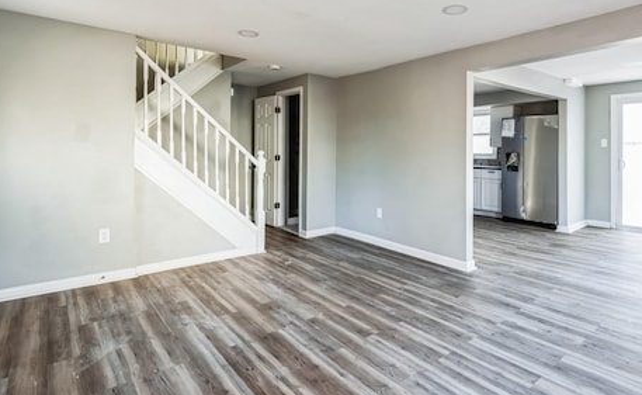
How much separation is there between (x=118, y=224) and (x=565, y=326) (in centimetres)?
384

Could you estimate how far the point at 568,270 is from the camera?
12.5ft

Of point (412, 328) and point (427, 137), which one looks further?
point (427, 137)

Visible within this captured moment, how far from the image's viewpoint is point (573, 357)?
87.0 inches

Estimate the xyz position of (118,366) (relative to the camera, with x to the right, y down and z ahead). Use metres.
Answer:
(-1.11, 0.94, 2.41)

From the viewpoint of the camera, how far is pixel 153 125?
485cm

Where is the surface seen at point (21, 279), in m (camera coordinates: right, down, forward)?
(-2.39, 0.65, 3.56)

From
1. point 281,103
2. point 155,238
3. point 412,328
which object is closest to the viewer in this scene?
point 412,328

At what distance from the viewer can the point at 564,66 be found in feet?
15.0

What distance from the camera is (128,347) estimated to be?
2622 mm

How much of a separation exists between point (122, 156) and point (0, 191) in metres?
0.87

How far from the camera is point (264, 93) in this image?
6.58m

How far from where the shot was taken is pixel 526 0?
8.30 feet

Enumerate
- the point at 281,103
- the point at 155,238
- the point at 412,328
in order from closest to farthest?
the point at 412,328, the point at 155,238, the point at 281,103

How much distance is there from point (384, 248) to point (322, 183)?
135 cm

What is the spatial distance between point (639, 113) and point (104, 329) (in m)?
7.17

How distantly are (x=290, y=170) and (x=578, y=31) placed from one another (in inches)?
184

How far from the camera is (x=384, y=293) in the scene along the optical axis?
134 inches

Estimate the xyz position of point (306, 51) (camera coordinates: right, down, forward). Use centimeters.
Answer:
(-13, -157, 418)

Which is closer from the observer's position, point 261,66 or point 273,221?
point 261,66

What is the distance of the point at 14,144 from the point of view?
3.44 m

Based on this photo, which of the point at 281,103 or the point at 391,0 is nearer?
the point at 391,0

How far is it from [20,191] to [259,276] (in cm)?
204
